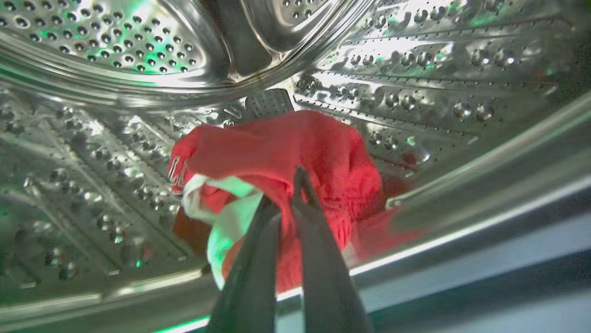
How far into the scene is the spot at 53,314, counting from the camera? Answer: 10.5 centimeters
